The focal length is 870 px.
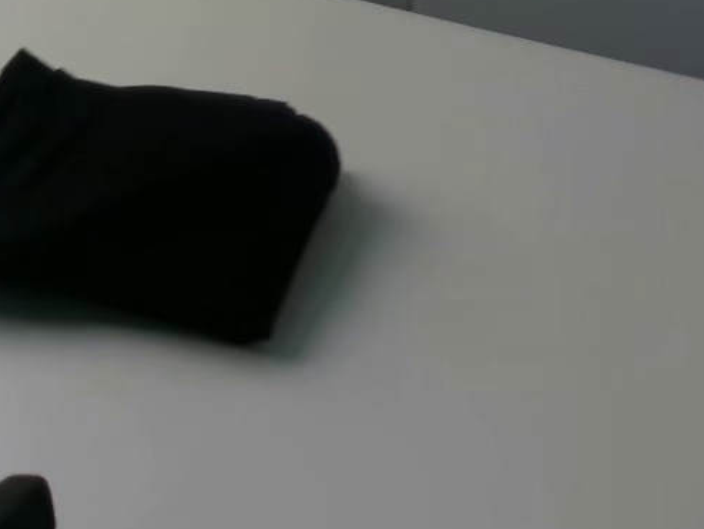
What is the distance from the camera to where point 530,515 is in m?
0.407

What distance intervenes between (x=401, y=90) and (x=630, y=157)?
6.35 inches

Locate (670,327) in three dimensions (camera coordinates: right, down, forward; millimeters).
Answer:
(177, 35, 482)

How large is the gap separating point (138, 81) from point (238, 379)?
256 mm

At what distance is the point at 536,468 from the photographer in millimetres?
423

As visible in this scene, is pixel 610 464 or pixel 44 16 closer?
pixel 610 464

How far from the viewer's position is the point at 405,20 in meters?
0.659

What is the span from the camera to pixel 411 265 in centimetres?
50.5

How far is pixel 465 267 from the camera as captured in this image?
1.659 feet

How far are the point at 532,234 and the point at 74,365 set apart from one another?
0.271m

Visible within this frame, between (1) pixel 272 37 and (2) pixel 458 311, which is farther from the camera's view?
(1) pixel 272 37

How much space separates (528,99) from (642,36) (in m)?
0.176

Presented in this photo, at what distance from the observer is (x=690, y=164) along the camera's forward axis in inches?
22.62

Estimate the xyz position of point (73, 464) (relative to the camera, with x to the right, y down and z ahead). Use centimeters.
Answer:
(-13.2, 9.5, 41.5)

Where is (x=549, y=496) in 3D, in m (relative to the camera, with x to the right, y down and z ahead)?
(0.094, 0.111, 0.413)

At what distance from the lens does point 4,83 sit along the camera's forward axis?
1.729 feet

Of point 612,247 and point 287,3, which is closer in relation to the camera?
point 612,247

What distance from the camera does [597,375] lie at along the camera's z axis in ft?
1.509

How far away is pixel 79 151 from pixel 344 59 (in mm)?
214

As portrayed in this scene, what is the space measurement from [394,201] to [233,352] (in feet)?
0.485

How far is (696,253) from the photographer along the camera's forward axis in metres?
0.521
